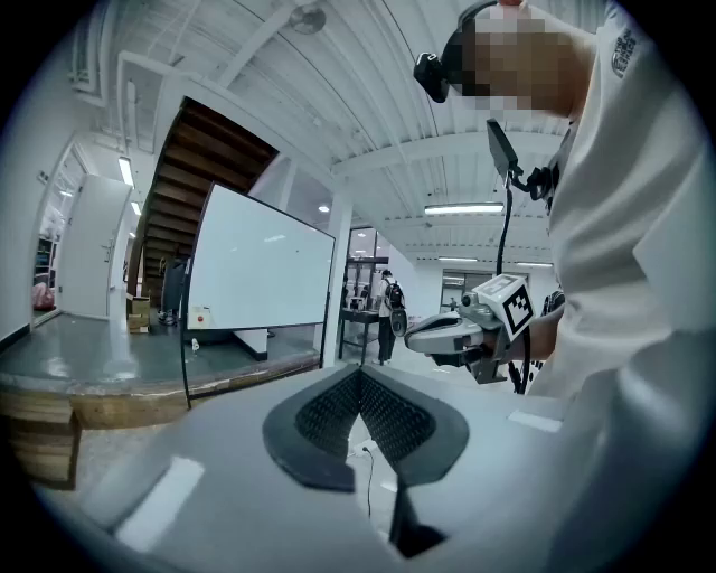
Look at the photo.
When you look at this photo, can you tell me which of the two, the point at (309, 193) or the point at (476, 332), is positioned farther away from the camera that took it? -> the point at (309, 193)
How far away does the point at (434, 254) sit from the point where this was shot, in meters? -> 4.82m
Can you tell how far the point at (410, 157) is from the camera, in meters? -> 1.59m
